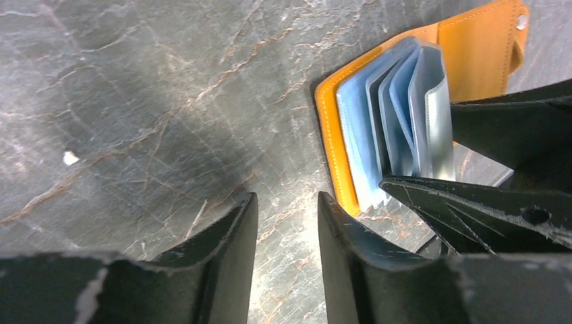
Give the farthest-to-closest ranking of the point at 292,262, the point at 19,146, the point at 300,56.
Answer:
1. the point at 292,262
2. the point at 300,56
3. the point at 19,146

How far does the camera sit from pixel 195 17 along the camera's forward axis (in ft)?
0.36

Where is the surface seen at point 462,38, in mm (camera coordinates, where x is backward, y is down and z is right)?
(-192, -82, 114)

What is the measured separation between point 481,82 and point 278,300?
0.21 metres

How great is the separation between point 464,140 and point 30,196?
0.24 meters

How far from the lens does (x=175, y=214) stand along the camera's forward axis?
0.430ft

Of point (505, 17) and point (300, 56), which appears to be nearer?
point (300, 56)

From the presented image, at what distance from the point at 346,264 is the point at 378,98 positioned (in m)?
0.11

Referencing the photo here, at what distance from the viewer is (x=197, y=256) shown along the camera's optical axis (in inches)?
2.85

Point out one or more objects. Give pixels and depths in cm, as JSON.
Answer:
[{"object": "light blue sheet", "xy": [354, 128], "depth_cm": 16.7}]

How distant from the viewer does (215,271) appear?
0.211 feet

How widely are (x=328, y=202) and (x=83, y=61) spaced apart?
10.1 centimetres

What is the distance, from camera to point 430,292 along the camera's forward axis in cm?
3.7

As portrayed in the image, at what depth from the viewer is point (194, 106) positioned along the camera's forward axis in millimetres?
121

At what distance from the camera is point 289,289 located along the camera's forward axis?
198 mm

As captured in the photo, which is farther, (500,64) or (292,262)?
(500,64)

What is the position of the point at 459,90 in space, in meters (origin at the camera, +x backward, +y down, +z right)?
(-0.208, -0.052, 0.121)

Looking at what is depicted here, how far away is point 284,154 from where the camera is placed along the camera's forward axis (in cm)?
15.7
